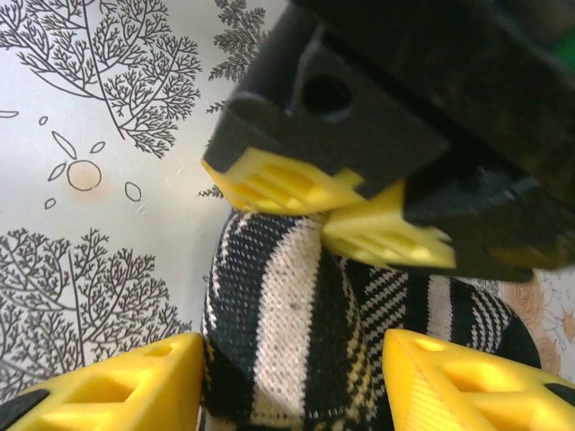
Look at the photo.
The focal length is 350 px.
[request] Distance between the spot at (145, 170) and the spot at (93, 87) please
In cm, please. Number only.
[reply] 2.9
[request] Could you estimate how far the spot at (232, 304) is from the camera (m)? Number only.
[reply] 0.090
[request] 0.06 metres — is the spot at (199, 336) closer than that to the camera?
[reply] no
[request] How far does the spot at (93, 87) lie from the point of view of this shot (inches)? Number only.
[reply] 4.2
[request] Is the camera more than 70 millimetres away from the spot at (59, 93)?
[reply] yes
